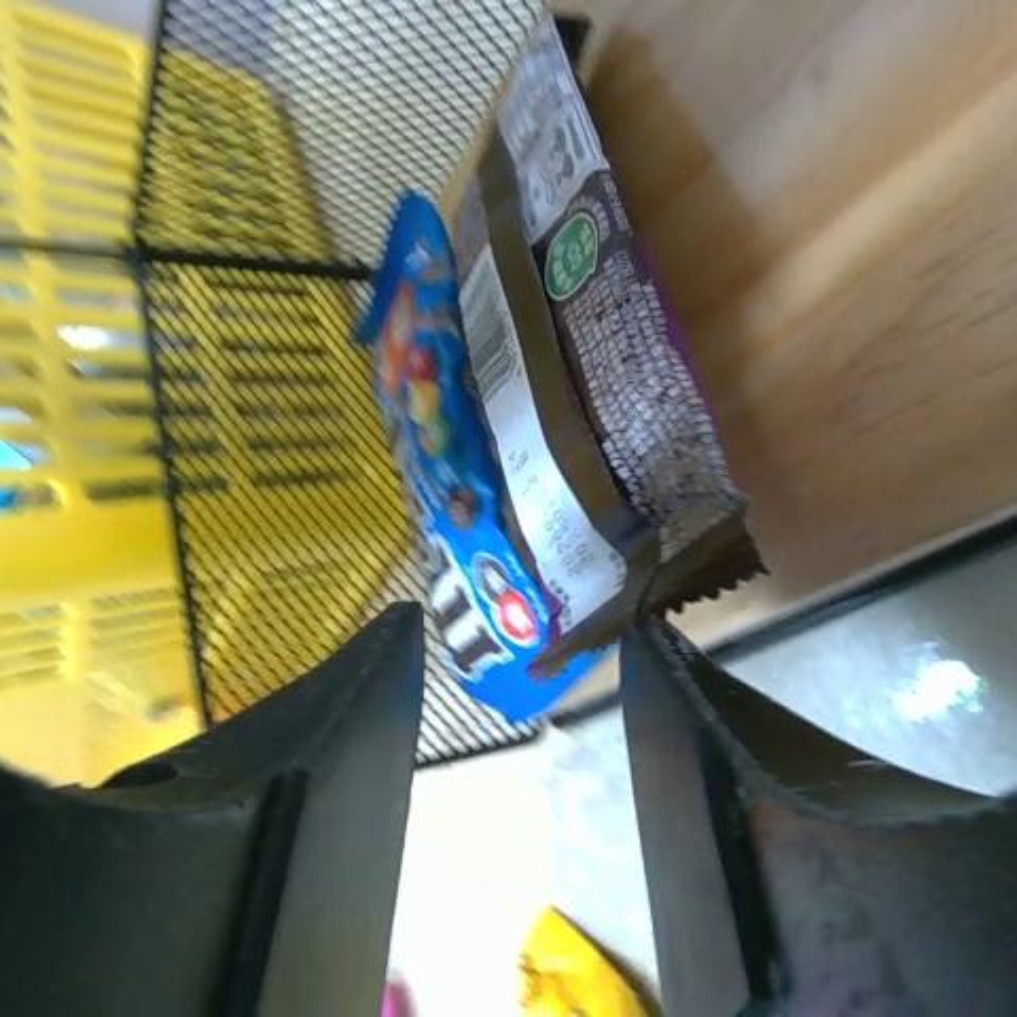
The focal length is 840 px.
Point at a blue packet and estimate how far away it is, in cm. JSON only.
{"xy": [488, 604], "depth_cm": 20.3}
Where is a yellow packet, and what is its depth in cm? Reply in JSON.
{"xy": [573, 979], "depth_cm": 22.9}
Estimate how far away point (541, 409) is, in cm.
17.0
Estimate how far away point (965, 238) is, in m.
0.118
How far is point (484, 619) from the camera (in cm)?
20.6
